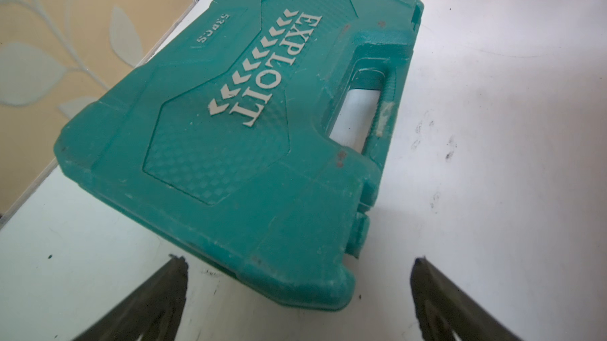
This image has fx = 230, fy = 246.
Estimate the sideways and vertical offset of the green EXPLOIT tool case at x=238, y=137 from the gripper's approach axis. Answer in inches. left: 1.4 / up: 1.2
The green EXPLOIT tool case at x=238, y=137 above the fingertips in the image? yes
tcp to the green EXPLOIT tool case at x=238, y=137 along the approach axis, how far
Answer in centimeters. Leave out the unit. 5.5
